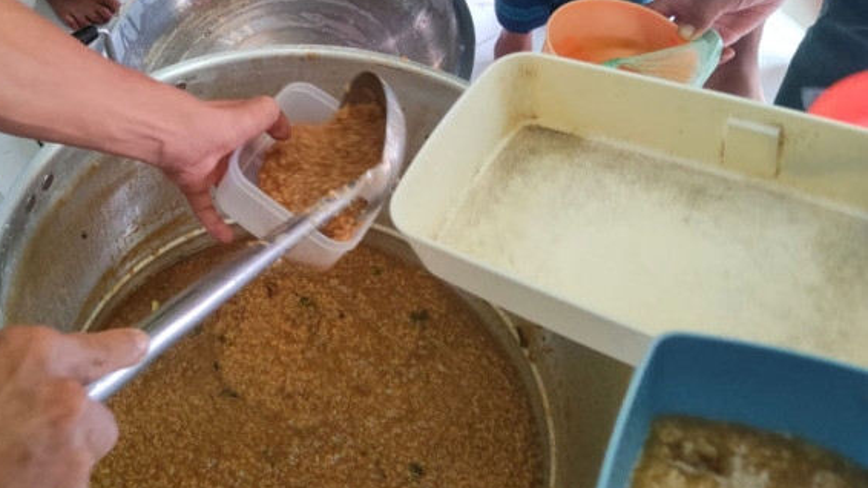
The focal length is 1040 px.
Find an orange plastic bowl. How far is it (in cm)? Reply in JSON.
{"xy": [608, 31], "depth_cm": 103.3}
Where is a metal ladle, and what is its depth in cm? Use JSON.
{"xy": [276, 240], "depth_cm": 78.6}
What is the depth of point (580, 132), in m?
0.79
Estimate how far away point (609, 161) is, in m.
0.78
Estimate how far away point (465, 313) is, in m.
1.01
